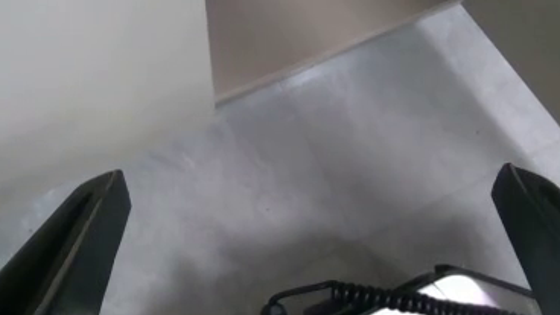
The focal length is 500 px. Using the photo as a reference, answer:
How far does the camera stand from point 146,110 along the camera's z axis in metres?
0.503

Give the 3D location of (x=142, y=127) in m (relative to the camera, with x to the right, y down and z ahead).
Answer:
(-0.151, -0.033, 0.546)

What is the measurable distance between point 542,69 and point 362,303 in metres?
0.403

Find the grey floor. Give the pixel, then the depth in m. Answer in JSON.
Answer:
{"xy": [323, 125], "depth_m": 0.767}

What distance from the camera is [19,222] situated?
26.90 inches

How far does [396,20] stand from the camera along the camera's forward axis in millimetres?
679

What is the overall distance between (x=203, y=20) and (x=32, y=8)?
0.448 ft

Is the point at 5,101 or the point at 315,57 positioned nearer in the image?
the point at 5,101

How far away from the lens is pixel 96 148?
540 mm

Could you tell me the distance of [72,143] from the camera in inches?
19.28

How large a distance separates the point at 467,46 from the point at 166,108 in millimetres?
527

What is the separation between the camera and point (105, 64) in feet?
1.244

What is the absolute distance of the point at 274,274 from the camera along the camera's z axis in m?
0.709

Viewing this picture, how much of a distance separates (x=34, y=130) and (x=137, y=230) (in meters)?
0.309

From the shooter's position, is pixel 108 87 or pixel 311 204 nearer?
pixel 108 87

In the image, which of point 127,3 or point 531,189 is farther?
point 127,3

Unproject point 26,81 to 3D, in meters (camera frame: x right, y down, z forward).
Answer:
(-0.175, -0.052, 0.345)

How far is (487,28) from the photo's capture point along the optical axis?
69.2cm
